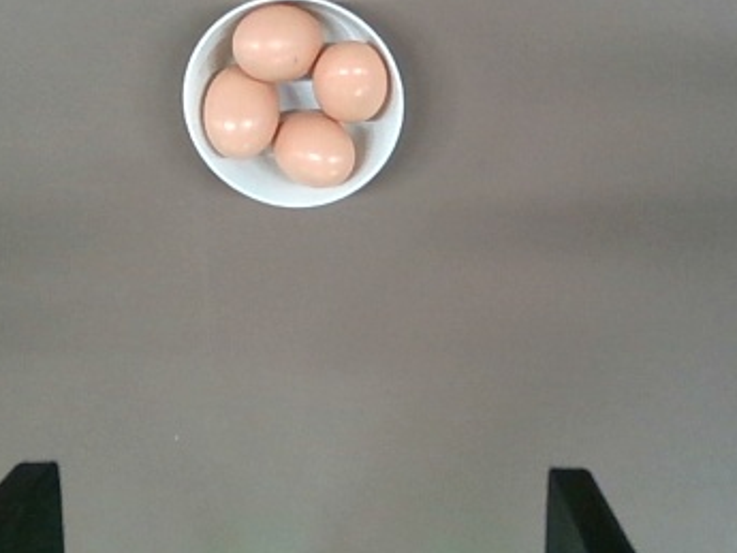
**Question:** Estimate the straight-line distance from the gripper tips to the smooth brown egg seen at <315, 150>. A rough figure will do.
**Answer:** 30 cm

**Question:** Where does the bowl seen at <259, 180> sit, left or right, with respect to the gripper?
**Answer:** left

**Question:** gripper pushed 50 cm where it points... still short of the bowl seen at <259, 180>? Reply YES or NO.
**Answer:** NO

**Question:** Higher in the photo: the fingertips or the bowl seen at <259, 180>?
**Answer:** the bowl seen at <259, 180>

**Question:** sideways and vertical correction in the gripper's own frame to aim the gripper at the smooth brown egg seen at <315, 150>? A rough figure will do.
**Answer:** 1 cm to the left and 4 cm up

